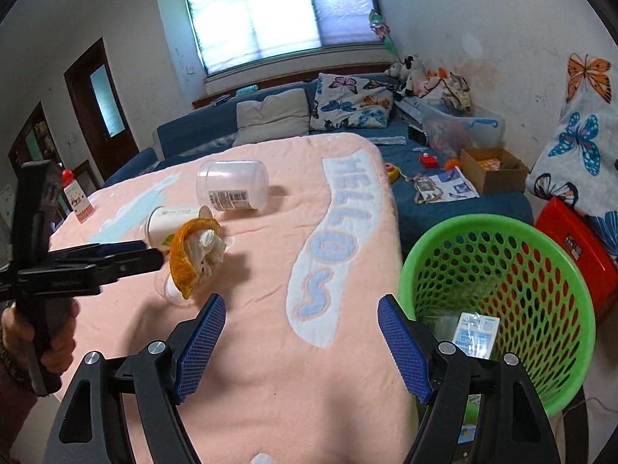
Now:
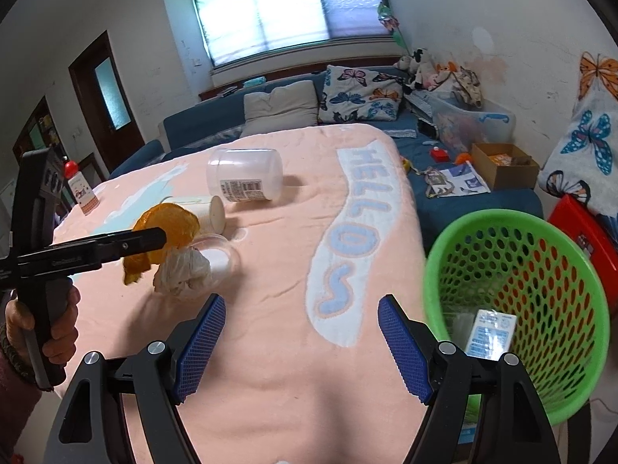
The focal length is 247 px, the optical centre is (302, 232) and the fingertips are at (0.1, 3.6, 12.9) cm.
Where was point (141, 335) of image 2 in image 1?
[139, 336]
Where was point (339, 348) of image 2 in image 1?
[316, 348]
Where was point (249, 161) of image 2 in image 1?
[236, 173]
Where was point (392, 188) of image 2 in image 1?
[373, 196]
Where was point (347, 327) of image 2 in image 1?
[324, 329]
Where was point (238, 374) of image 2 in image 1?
[222, 372]
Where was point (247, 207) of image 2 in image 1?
[234, 216]
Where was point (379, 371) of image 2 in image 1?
[354, 370]
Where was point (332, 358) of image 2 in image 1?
[310, 357]
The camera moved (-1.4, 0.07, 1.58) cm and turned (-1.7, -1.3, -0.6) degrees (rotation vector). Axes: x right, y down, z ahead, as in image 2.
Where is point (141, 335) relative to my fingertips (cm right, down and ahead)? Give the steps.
Same point in image 1: (139, 336)
Lens distortion: too large to triangulate
Depth by eye ≈ 21.5 cm
Right of the camera ≈ -18.0 cm
Down from the camera ≈ 11.4 cm
From the fingertips = (right, down, depth) - fingertips = (-18.0, 11.4, 21.5) - (0.1, 3.6, 12.9) = (-18.1, 7.8, 8.6) cm
Would the fingertips close on that exact spot? no
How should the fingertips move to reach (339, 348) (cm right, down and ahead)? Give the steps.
Same point in image 1: (316, 348)
Lens distortion: too large to triangulate
Depth by eye ≈ 17.9 cm
Right of the camera ≈ 3.0 cm
Down from the camera ≈ 9.2 cm
From the fingertips = (right, down, depth) - fingertips = (3.0, 9.2, 17.9) - (0.1, 3.6, 12.9) = (2.9, 5.6, 5.0) cm
Would the fingertips close on that exact spot? no
